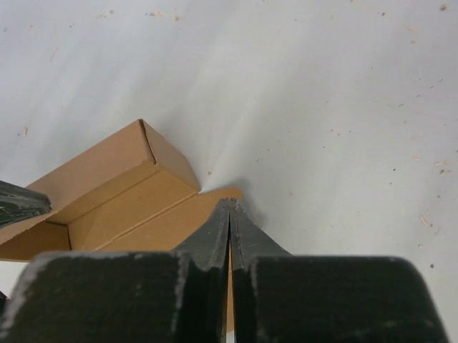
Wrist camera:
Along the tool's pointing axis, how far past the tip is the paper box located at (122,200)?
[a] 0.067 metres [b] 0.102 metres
b
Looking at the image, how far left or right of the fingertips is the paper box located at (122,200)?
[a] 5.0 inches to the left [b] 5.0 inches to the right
a
